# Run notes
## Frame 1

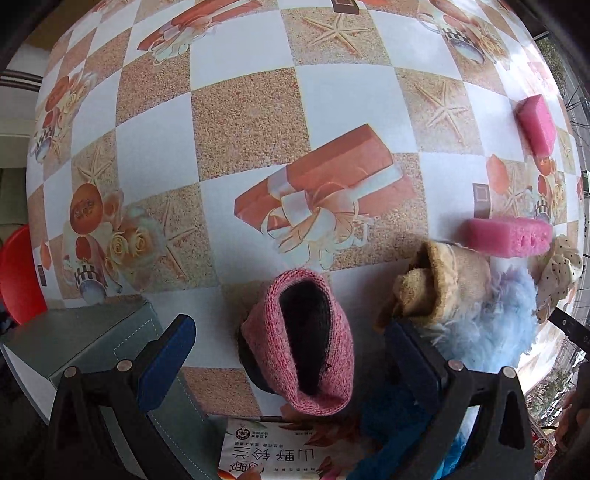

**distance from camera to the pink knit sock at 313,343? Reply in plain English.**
The pink knit sock at 313,343 lies at roughly 8.3 centimeters from the camera.

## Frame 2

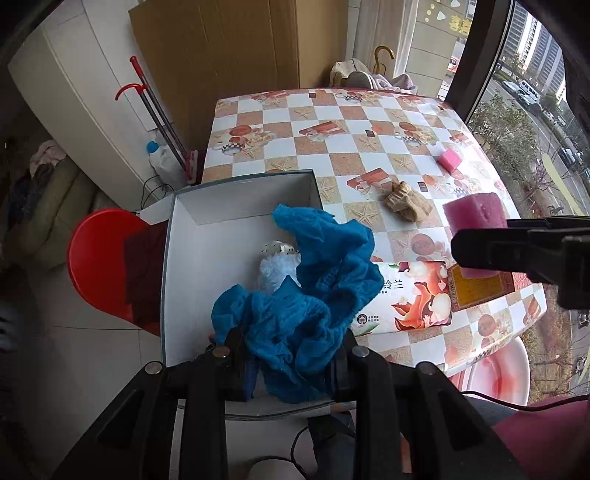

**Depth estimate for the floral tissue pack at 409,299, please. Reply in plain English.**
The floral tissue pack at 409,299 appears at a camera distance of 25.1 centimeters.

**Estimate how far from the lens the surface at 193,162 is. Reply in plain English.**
The estimated depth of the surface at 193,162 from the camera is 90.4 centimeters.

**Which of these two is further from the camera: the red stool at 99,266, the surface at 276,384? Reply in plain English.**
Between the red stool at 99,266 and the surface at 276,384, the object deeper in the scene is the red stool at 99,266.

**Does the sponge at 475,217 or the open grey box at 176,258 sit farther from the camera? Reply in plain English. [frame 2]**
Depth comparison of the sponge at 475,217 and the open grey box at 176,258: the farther is the open grey box.

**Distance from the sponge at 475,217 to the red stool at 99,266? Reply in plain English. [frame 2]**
Between the red stool at 99,266 and the sponge at 475,217, the distance is 75.5 centimeters.

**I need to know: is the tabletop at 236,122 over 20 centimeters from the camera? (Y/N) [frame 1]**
N

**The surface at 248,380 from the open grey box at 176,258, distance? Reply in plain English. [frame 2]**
Measured point to point, the surface at 248,380 and the open grey box at 176,258 are 24.9 centimeters apart.

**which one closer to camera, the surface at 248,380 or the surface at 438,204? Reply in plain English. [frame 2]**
The surface at 248,380 and the surface at 438,204 differ in depth, and the closer of them is the surface at 248,380.

